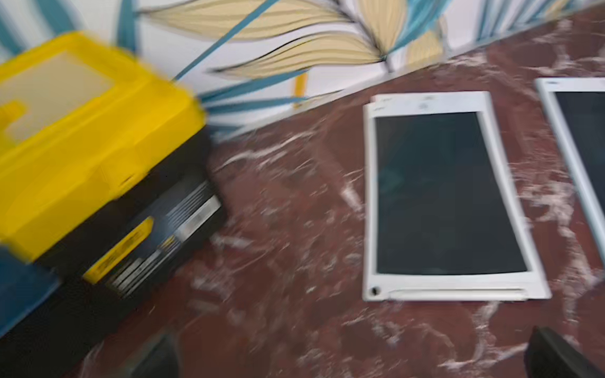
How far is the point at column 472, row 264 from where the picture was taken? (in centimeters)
32.5 centimeters
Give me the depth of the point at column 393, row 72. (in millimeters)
549 millimeters
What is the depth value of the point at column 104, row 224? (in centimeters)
29.3 centimeters
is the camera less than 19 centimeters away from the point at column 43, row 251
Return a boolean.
False
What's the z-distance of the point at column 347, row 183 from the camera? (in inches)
16.3 inches
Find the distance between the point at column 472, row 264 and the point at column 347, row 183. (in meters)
0.156 meters
